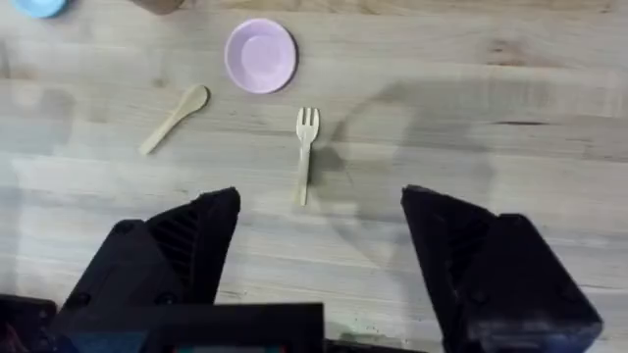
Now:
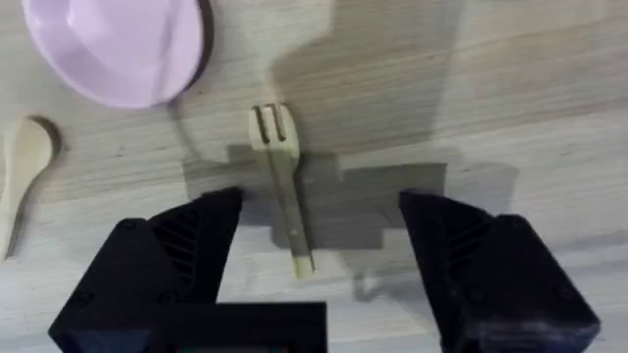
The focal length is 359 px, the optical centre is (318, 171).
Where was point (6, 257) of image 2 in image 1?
[148, 153]
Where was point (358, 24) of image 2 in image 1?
[358, 82]
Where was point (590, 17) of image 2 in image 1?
[455, 103]
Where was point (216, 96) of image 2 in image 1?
[288, 97]
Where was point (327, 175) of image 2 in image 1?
[327, 148]
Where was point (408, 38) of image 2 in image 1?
[378, 93]
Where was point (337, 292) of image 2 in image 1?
[314, 222]
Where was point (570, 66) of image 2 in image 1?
[446, 123]
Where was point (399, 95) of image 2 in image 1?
[369, 117]
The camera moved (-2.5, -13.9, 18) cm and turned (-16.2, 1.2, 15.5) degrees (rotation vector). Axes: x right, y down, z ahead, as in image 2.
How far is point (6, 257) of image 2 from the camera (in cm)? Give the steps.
Match in image 1: (148, 153)
Lens distortion: small
With the camera's turn undone = (148, 153) rotated by (16.2, -1.2, -15.5) degrees = (120, 98)
Parallax in y = 98 - 257 = -159 px
Pixels from centre = 98 - 171 = -73 px
Depth = (focal length × move down - pixels from centre × move ahead) / parallax = (359 × (-13.9) - (-73) × 18) / (-159) = (-4990.1 - (-1314)) / (-159) = -3676.1 / (-159) = 23.1 cm
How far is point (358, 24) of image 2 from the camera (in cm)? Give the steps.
Match in image 1: (358, 82)
Lens distortion: small
With the camera's turn undone = (358, 82) rotated by (16.2, -1.2, -15.5) degrees = (312, -44)
Parallax in y = -44 - 24 = -68 px
Pixels from centre = -44 - 171 = -215 px
Depth = (focal length × move down - pixels from centre × move ahead) / parallax = (359 × (-13.9) - (-215) × 18) / (-68) = (-4990.1 - (-3870)) / (-68) = -1120.1 / (-68) = 16.5 cm
